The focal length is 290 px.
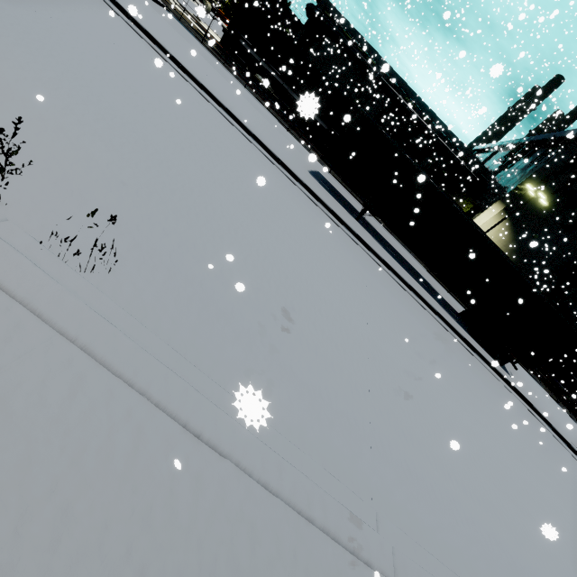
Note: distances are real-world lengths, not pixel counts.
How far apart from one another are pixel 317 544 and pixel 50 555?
7.10ft

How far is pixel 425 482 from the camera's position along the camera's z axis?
4.95 m

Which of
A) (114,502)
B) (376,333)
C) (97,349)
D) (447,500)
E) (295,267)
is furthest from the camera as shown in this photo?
(376,333)

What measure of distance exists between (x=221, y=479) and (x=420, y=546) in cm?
321

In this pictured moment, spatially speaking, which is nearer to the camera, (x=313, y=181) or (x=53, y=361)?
(x=53, y=361)

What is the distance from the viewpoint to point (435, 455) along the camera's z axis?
5758mm

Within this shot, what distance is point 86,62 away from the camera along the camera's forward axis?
6.73 m

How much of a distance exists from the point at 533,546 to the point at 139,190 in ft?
34.3

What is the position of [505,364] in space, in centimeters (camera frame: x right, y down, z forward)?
(1267, 445, 1686)

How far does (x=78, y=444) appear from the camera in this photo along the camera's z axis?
2076 mm

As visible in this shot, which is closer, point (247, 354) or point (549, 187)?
point (247, 354)

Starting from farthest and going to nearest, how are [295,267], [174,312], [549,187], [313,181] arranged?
[549,187] > [313,181] > [295,267] > [174,312]

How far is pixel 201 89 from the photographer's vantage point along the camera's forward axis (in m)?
12.0

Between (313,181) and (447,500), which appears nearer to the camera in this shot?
(447,500)

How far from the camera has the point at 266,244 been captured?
6828 millimetres

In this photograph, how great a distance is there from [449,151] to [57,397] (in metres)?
44.0

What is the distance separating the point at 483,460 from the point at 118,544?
8.30 m

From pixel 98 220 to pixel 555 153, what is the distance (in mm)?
37653

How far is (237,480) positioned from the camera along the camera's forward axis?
264 centimetres

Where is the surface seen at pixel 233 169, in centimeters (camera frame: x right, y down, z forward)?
(-164, -359, 868)

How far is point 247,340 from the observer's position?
14.1ft

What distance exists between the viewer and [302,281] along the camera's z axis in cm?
682

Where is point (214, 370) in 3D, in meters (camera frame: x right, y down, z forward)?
(-0.92, 1.01, 3.57)
